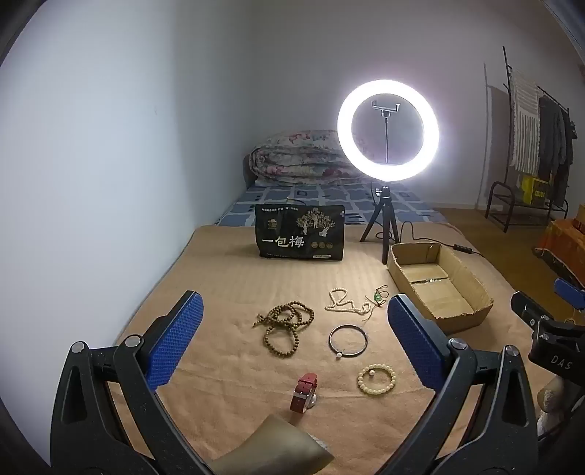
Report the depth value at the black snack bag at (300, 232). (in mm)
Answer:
583 mm
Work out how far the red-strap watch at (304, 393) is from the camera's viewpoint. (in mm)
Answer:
230 mm
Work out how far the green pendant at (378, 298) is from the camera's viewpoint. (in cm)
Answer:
44.4 cm
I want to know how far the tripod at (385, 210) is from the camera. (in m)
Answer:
0.562 m
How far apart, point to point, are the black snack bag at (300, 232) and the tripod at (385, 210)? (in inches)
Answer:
9.2 in
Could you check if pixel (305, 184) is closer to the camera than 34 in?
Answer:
No
